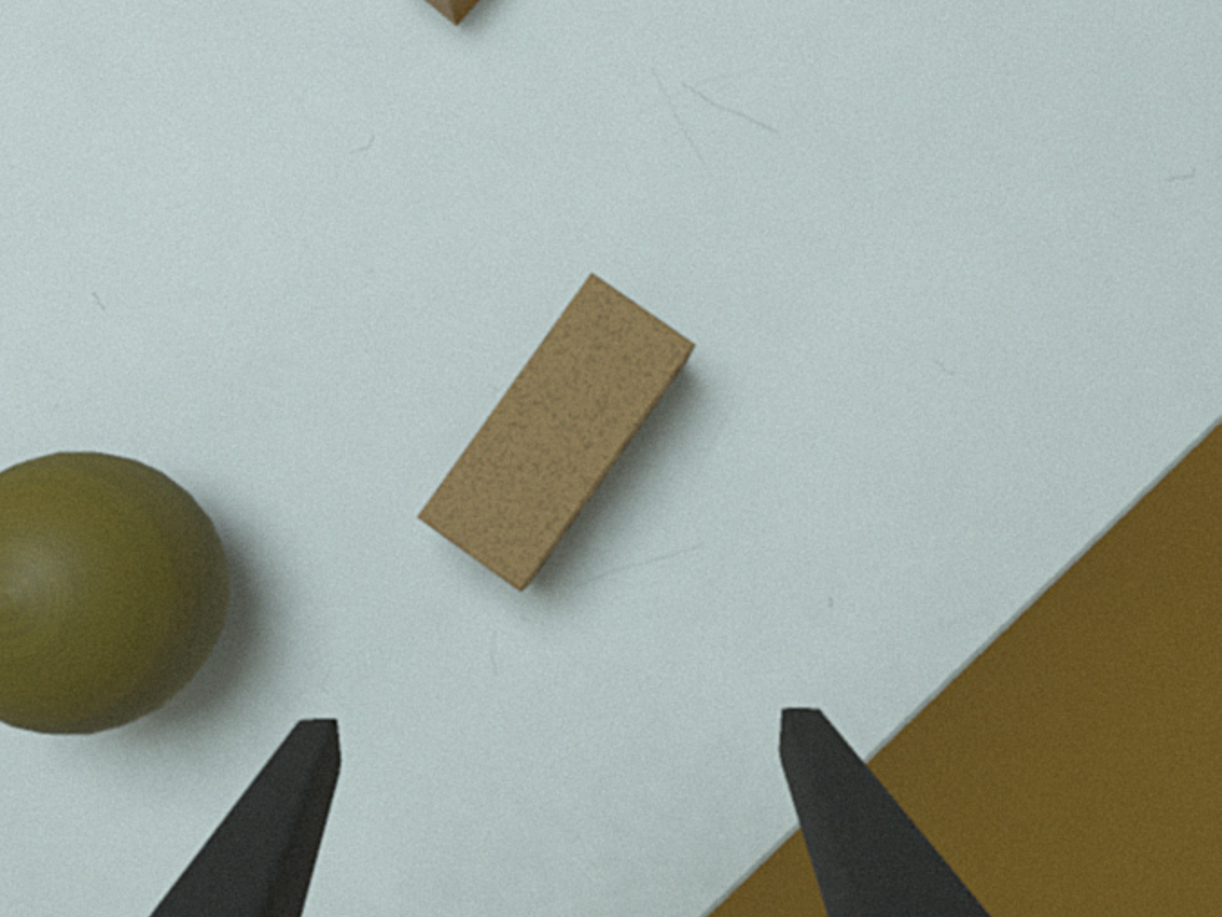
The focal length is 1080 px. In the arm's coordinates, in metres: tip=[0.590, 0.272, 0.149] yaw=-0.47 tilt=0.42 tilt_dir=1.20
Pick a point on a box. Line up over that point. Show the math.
Box: at (557, 433)
Spot straight below the gripper: (580, 634)
Error right in the picture ≈ -0.004 m
Error up in the picture ≈ 0.051 m
Picture right, in the arm's axes = (cos(yaw), sin(yaw)) = (cos(-0.47), sin(-0.47)) = (0.892, -0.453)
Picture up, in the arm's axes = (-sin(yaw), cos(yaw)) = (0.453, 0.892)
Move = error right * picture right + error up * picture up = -0.004 * (0.892, -0.453) + 0.051 * (0.453, 0.892) = (0.020, 0.047) m
Target = tip + move = (0.590, 0.272) + (0.020, 0.047) = (0.610, 0.319) m
Length of the move = sqrt(0.020^2 + 0.047^2) = 0.051 m
Already lined up (within 0.02 m)? 0.051 >= 0.02, so no
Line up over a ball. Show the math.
Ball: at (73, 594)
Spot straight below the gripper: (580, 634)
Error right in the picture ≈ -0.104 m
Error up in the picture ≈ 0.015 m
Picture right, in the arm's axes = (cos(yaw), sin(yaw)) = (cos(-0.47), sin(-0.47)) = (0.892, -0.453)
Picture up, in the arm's axes = (-sin(yaw), cos(yaw)) = (0.453, 0.892)
Move = error right * picture right + error up * picture up = -0.104 * (0.892, -0.453) + 0.015 * (0.453, 0.892) = (-0.086, 0.060) m
Target = tip + move = (0.590, 0.272) + (-0.086, 0.060) = (0.504, 0.332) m
Length of the move = sqrt((-0.086)^2 + 0.060^2) = 0.105 m
Already lined up (within 0.02 m)? 0.105 >= 0.02, so no
